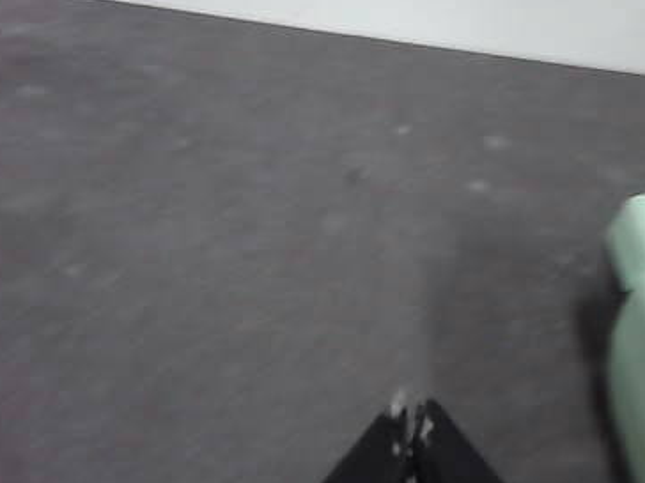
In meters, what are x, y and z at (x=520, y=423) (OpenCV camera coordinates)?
(0.075, 0.070, 0.302)

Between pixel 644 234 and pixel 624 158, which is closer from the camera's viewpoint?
pixel 644 234

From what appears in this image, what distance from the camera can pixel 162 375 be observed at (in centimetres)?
31.3

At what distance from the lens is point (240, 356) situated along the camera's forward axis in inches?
12.78

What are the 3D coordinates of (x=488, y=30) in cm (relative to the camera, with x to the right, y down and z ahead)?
(14.2, -18.1, 67.9)

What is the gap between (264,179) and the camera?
0.452 metres

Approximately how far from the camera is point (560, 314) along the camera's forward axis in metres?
0.367

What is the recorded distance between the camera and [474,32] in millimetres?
681

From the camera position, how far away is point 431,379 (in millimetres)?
321

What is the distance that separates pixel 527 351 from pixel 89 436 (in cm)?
17.6

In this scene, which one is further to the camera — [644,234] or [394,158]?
[394,158]

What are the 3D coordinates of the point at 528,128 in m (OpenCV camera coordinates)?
(0.145, -0.080, 0.553)

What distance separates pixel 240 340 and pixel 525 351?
0.121 meters

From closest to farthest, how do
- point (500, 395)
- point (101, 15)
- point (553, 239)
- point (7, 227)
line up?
point (500, 395), point (7, 227), point (553, 239), point (101, 15)

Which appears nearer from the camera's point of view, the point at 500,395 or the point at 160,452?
the point at 160,452

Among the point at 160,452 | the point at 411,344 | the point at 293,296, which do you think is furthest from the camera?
the point at 293,296

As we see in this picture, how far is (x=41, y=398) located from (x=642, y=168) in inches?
15.30

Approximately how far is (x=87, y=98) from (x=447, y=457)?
46.8 centimetres

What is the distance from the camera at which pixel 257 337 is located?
33.5cm

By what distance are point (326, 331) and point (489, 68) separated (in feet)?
1.268

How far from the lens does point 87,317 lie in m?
0.339

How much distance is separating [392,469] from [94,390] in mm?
227

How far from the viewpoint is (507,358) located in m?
0.336
